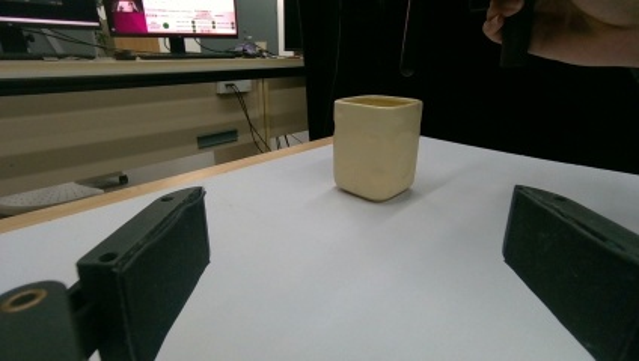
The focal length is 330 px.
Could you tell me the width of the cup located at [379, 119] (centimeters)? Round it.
10 centimeters
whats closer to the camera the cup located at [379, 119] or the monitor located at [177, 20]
The cup
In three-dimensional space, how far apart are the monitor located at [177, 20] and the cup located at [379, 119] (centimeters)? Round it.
164 centimeters
